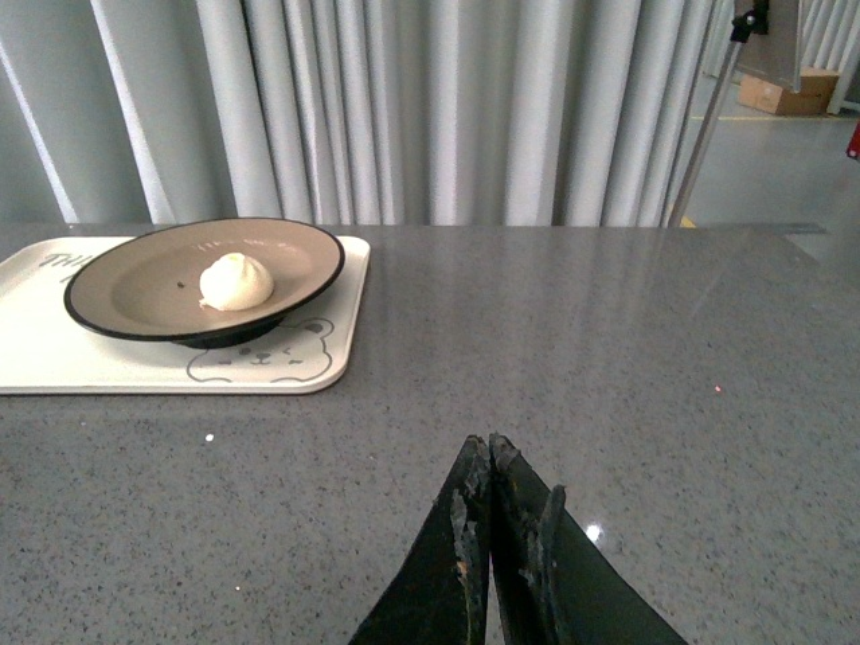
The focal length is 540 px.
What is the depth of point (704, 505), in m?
0.307
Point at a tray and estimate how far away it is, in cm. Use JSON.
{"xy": [49, 355], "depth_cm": 42.9}
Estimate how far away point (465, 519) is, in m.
0.074
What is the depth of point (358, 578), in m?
0.269
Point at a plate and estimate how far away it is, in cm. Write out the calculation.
Location: (136, 292)
Opposite edges: (64, 302), (342, 268)
Span in pixels = √((342 − 64)² + (302 − 268)²) = 280 px
Physical span ≈ 21.4 cm
Depth = focal length × physical span ÷ span in pixels = 540 × 21.4 ÷ 280 = 41.3 cm
